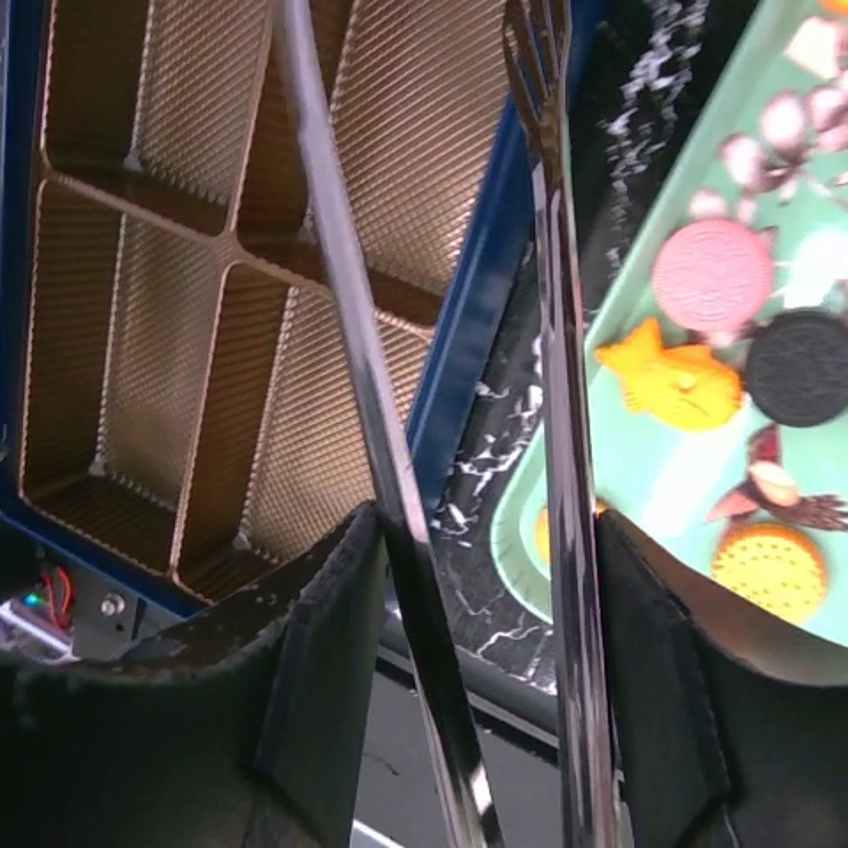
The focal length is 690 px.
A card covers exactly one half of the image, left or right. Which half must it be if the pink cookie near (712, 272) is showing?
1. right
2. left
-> 2.
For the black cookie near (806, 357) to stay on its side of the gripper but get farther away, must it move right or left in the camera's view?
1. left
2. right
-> 2.
